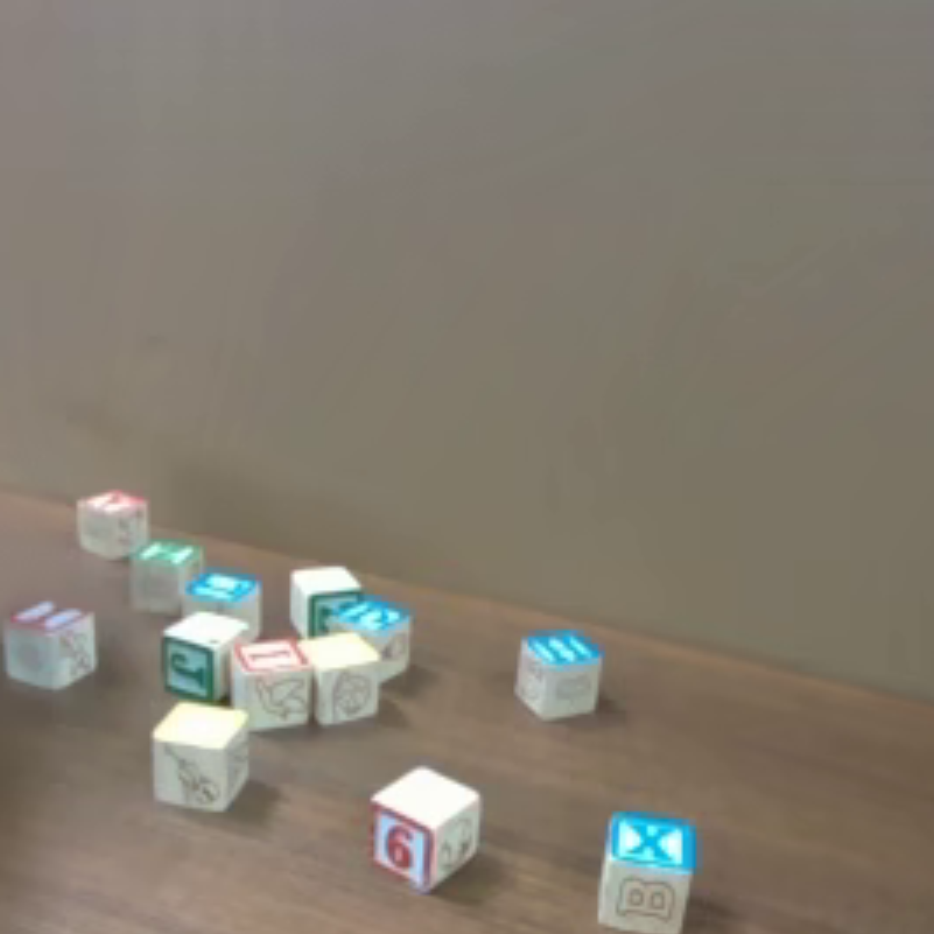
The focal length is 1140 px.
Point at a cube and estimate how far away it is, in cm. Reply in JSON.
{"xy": [425, 806], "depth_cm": 41.3}
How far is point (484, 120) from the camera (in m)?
0.577
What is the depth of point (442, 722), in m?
0.532
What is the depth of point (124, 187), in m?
0.656
